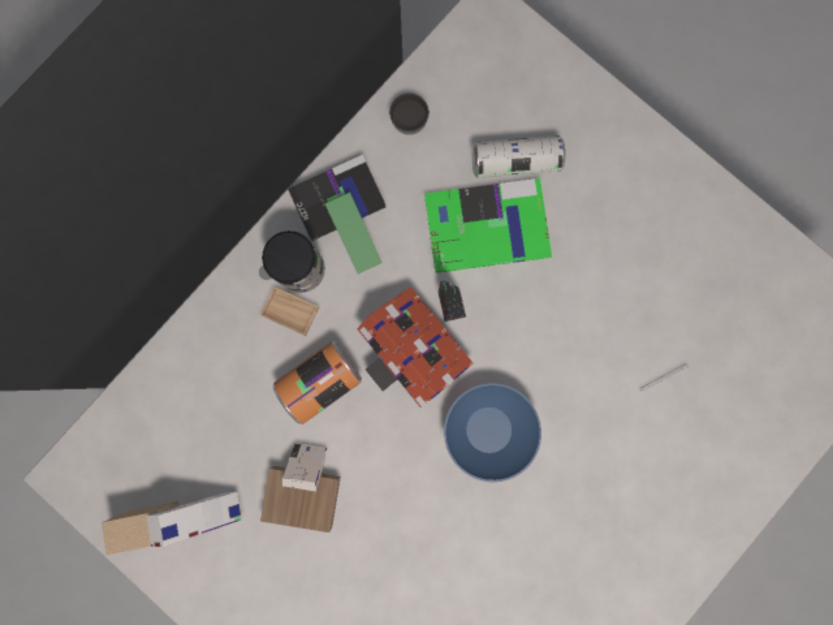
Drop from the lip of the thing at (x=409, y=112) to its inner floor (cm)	1.7 cm
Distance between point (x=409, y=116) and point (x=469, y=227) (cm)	19.7 cm
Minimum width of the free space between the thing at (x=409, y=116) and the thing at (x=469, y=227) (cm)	9.5 cm
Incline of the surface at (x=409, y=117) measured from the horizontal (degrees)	0 deg
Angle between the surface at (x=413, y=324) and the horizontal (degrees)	36 deg
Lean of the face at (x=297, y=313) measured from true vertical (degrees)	90 deg
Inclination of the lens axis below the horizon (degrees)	85 deg
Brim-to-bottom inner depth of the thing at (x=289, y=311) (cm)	0.8 cm
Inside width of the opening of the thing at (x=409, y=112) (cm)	5.5 cm
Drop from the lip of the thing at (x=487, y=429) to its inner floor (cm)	5.2 cm
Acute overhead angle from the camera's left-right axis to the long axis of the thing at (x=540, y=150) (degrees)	4 deg
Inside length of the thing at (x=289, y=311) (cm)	6.8 cm
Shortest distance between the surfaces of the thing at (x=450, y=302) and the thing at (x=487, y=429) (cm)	10.3 cm
